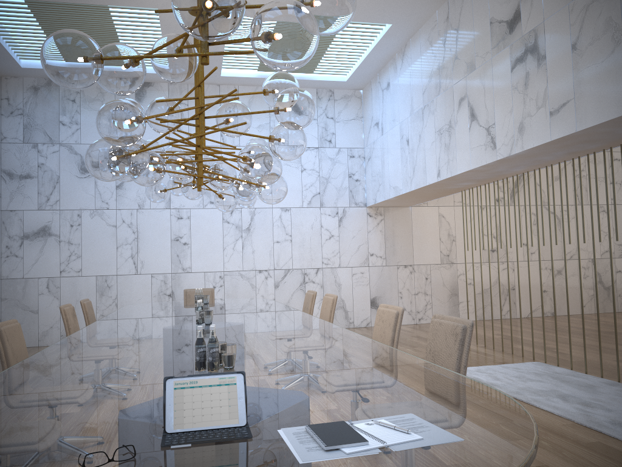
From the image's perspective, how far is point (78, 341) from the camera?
384cm

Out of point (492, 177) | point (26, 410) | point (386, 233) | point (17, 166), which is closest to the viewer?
point (26, 410)

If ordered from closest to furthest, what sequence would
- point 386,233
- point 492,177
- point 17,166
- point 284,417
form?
point 284,417 < point 492,177 < point 17,166 < point 386,233

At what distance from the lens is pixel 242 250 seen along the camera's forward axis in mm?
10719

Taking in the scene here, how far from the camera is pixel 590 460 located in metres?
3.50

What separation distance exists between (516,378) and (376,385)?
14.1 ft

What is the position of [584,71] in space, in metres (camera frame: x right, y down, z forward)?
(2.54, -1.50, 5.00)

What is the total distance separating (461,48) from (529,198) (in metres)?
2.20

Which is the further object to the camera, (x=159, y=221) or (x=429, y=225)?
(x=429, y=225)

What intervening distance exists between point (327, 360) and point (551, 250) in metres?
4.83

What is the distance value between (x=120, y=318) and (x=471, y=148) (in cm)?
476

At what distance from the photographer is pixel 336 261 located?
36.5 ft

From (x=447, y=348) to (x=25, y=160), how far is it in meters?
9.40

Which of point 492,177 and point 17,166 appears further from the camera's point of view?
point 17,166

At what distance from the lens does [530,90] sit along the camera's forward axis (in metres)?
5.79

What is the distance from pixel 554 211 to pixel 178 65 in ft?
16.7

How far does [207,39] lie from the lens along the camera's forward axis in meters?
2.09

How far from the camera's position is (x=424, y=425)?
63.1 inches

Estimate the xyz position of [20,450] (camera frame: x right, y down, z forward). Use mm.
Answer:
(-808, 605, 1501)

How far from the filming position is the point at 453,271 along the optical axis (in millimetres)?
11657

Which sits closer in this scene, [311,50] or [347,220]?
[311,50]

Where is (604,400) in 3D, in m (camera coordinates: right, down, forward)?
(2.63, 1.49, 4.83)

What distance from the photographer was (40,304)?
988 cm
